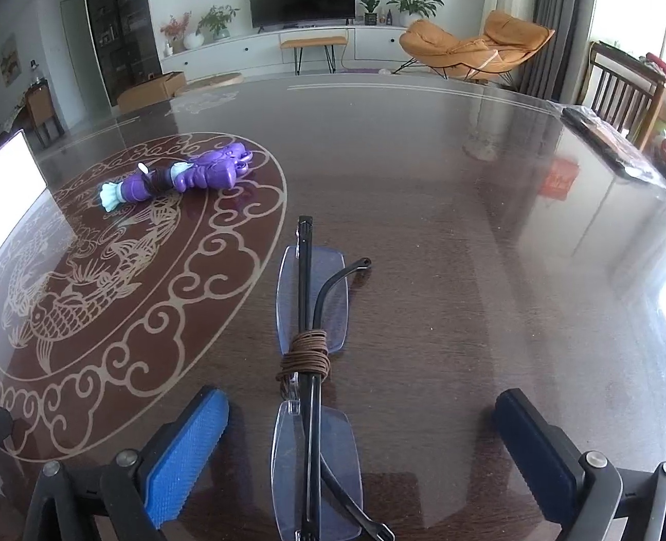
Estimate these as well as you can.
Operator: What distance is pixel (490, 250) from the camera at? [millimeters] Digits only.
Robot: 160
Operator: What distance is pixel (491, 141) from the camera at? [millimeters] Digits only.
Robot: 252
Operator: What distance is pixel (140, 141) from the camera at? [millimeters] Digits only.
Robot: 317
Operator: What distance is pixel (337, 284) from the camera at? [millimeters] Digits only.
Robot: 150
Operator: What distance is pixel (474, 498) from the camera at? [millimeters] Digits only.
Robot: 82
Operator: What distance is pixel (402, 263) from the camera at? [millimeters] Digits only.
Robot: 157
